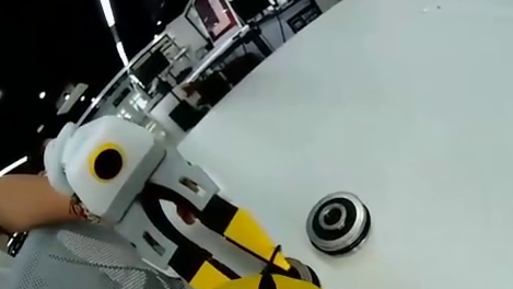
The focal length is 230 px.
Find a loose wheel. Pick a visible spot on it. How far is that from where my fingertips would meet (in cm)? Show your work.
Where the fingertips would meet: pixel (274, 267), depth ~ 12.5 cm
Loose wheel: pixel (339, 221), depth ~ 13.5 cm
Ahead = object depth - fingertip depth = 13.5 - 12.5 = 1.0 cm
Right of the fingertips ~ 4.0 cm
Down from the fingertips ~ -2.5 cm
Straight-line distance = sqrt(ahead**2 + right**2 + down**2) = sqrt(1.0**2 + 4.0**2 + (-2.5)**2) = 4.8 cm
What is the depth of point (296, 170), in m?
0.228
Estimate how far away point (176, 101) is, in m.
3.532
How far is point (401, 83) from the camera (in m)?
0.214
